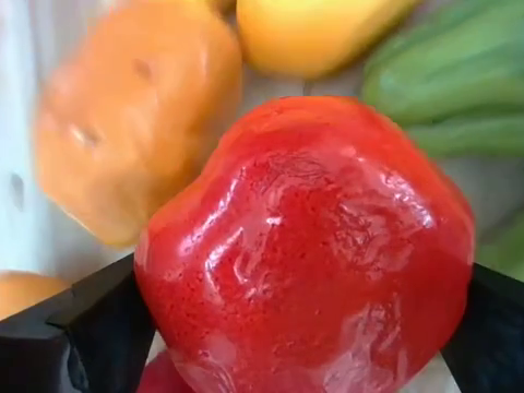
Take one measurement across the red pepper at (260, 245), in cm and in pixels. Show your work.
Physical size ≈ 7.3 cm
Edges: (139, 245), (474, 245)
Apparent size = 474 - 139 = 335 px
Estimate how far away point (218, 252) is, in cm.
7.0
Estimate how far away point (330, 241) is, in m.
0.068
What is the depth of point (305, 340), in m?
0.072
